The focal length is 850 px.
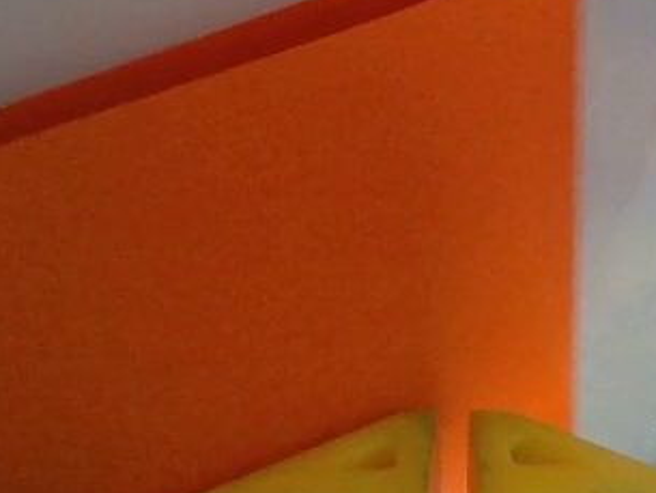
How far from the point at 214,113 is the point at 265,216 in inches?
0.44

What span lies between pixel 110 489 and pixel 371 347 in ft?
0.095

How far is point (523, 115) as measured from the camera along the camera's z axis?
0.318 feet

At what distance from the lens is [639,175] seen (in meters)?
0.141

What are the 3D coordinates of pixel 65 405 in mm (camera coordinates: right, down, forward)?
(-20, 12, 71)

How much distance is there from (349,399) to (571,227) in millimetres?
40

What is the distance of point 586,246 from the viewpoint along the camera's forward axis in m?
0.134

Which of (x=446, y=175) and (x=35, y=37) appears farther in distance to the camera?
(x=446, y=175)

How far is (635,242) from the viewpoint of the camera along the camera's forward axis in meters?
0.148

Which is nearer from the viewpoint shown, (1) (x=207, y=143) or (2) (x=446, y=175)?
(1) (x=207, y=143)

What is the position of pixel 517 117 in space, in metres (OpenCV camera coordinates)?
(0.022, -0.015, 0.096)

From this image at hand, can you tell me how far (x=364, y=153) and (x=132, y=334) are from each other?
0.027 metres

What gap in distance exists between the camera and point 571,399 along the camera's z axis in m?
0.127

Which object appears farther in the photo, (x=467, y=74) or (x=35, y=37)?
(x=467, y=74)

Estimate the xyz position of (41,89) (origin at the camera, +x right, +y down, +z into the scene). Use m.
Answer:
(-0.021, -0.012, 0.065)

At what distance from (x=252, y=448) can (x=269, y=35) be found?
0.128ft

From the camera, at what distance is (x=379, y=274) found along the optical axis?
3.50 inches

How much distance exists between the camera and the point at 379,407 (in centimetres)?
9.5

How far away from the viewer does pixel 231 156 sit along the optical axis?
7.3 cm

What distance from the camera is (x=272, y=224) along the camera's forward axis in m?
0.078
